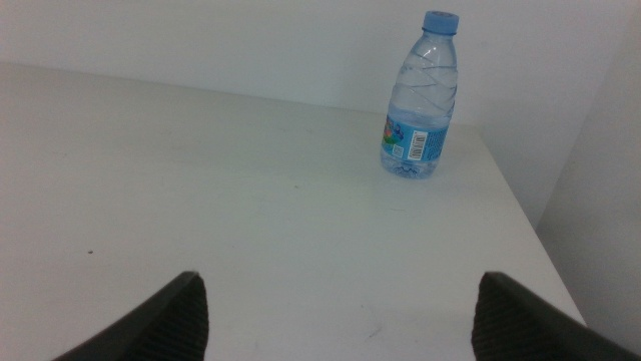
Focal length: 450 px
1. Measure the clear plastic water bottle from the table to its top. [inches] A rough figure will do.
6 inches
